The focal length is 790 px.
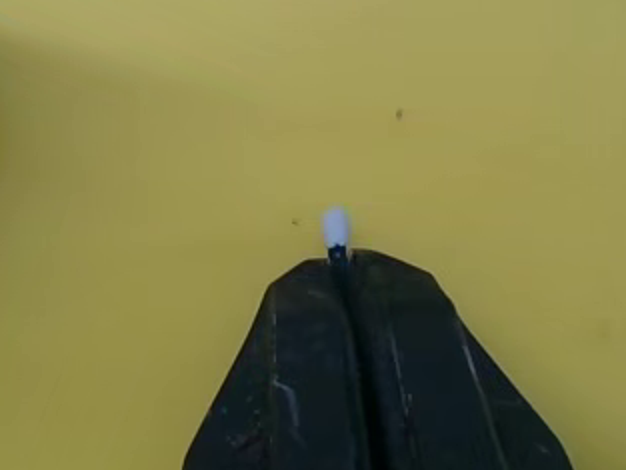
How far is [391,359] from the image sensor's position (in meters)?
0.07

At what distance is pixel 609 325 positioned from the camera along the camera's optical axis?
10.5 centimetres

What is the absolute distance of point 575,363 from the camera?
0.10 meters

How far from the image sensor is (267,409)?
0.07 metres

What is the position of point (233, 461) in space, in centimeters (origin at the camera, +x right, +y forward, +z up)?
(-0.7, 6.5, -1.9)

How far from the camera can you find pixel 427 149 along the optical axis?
0.13 meters

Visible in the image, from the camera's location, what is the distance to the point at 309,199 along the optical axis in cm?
11.7

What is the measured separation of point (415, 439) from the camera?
0.07m

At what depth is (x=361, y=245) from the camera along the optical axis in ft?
0.36

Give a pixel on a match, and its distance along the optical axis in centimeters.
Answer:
[333, 225], 11.2 centimeters
